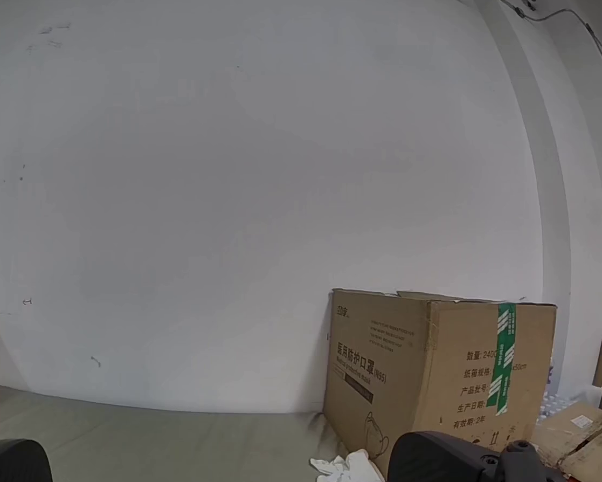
The spot at (29, 393) lies at roughly 776 mm from the camera.
Measured from the camera, the spot at (11, 285) is 865 mm away.
Comparing how far the spot at (317, 51) and the spot at (91, 101) are from the camera, the nearer is the spot at (91, 101).
The spot at (284, 150) sits 1213 mm from the camera.
